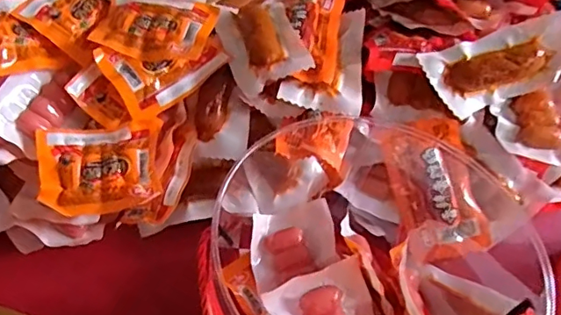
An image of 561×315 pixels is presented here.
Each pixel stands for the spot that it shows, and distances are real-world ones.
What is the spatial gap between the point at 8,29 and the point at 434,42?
0.34 m

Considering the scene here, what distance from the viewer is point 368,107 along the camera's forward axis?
0.44 metres

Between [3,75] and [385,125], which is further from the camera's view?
[385,125]

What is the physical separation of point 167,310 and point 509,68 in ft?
1.08

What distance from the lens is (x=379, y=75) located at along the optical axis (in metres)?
0.45

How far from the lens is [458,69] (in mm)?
431

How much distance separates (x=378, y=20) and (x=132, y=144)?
0.25 meters

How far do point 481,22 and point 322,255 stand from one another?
0.769 ft

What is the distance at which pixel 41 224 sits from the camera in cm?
39.0

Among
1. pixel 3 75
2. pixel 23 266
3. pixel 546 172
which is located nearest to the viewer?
pixel 3 75

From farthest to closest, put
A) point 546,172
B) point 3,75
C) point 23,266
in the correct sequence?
point 546,172
point 23,266
point 3,75

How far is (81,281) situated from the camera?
423 mm

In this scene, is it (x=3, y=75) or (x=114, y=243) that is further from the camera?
(x=114, y=243)

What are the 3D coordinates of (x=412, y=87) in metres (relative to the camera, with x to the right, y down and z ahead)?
(0.103, -0.056, 0.446)

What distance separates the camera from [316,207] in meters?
0.41

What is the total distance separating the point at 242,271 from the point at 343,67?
0.18 m

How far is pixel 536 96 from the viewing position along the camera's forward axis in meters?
0.45

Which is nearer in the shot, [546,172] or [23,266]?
[23,266]

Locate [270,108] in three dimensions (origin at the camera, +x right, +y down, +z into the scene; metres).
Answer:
(-0.009, -0.039, 0.420)

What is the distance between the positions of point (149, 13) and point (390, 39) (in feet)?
0.64

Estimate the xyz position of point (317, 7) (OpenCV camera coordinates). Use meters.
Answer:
(0.029, -0.125, 0.450)

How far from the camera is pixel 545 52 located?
44.9 centimetres

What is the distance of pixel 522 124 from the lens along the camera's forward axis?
0.44 meters
